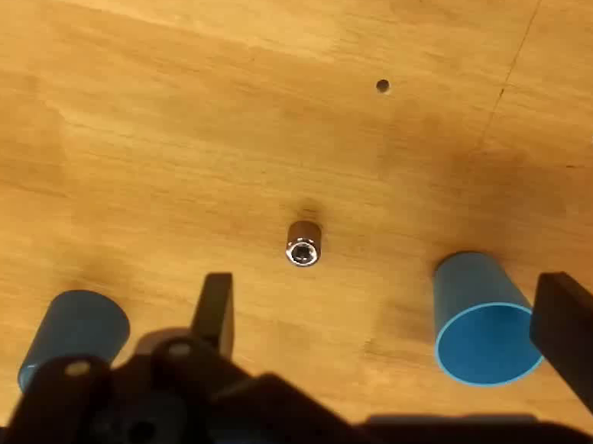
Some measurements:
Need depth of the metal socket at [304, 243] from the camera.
about 0.429 m
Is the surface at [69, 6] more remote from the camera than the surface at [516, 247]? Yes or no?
no
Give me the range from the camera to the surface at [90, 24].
about 0.388 m
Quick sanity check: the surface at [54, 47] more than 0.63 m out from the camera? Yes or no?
no
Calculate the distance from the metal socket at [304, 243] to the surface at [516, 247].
about 0.169 m
